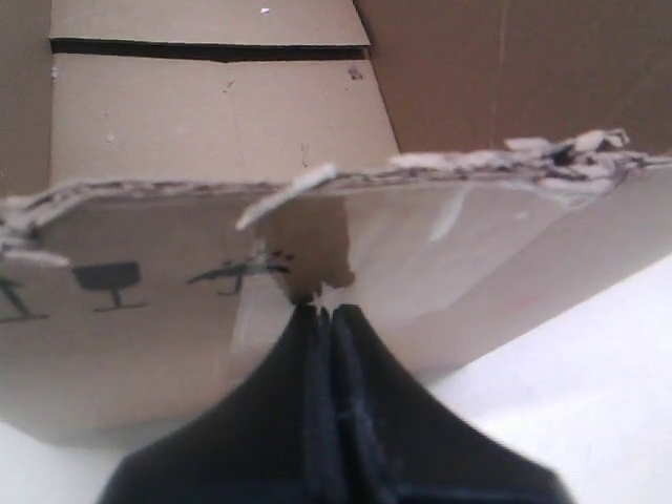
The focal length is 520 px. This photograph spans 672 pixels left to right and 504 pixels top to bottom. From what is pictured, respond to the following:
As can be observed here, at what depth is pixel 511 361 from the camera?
26.9 cm

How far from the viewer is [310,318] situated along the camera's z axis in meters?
0.11

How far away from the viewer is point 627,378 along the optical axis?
273mm

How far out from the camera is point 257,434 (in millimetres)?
64

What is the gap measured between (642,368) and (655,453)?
42 millimetres

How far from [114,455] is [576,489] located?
209 millimetres

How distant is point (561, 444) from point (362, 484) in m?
0.23

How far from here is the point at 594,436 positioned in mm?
260

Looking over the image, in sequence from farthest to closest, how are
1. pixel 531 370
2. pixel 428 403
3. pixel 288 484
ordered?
pixel 531 370 → pixel 428 403 → pixel 288 484

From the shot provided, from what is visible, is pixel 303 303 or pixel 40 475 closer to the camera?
pixel 303 303

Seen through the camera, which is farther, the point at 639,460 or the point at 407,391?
the point at 639,460

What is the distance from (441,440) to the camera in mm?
65

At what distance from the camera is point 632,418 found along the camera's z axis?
0.26 metres

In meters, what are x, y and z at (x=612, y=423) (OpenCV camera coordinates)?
(0.139, 0.097, 0.261)

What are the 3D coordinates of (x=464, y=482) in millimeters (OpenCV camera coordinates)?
(13, 26, 54)

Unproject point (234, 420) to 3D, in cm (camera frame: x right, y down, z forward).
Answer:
(-1.3, 2.5, 6.8)

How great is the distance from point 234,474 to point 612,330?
0.28 m

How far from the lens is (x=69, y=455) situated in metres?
0.21

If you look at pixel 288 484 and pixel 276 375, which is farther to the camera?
pixel 276 375

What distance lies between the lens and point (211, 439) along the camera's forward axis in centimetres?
6.2

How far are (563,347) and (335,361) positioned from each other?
21.5cm

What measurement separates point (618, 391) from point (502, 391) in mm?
63

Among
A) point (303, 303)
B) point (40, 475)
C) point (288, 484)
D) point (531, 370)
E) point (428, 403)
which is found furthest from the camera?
point (531, 370)
